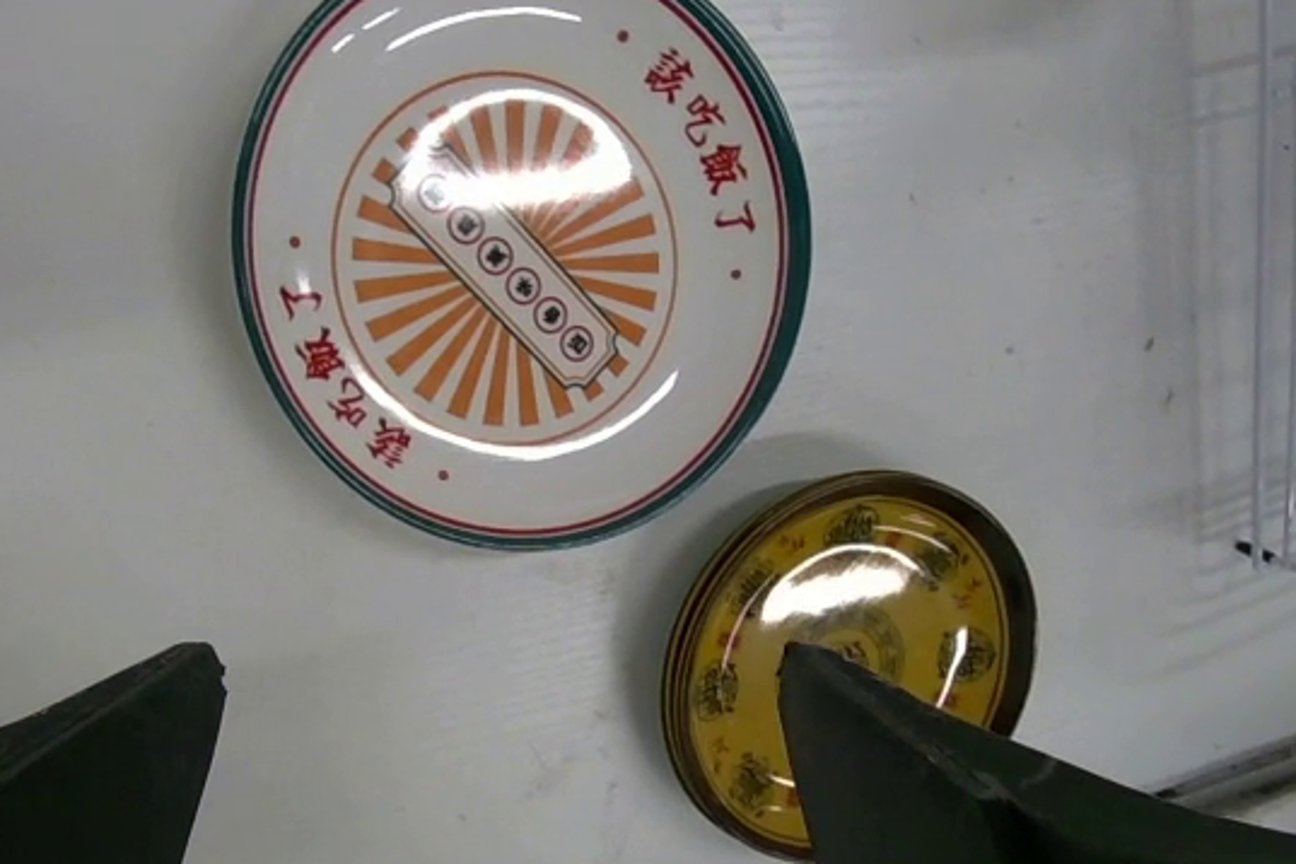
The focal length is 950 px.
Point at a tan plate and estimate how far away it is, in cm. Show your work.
Position in the image: (879, 565)
Edge pixels: (671, 756), (1012, 542)
Size in pixels = sqrt((1012 - 671)^2 + (756 - 542)^2) = 403 px
Real size: about 15.2 cm
Distance from the camera = focal length * real size / size in pixels = 950 * 15.2 / 403 = 35.8 cm
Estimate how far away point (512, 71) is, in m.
0.28
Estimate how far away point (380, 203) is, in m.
0.28
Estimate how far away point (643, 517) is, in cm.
31.1
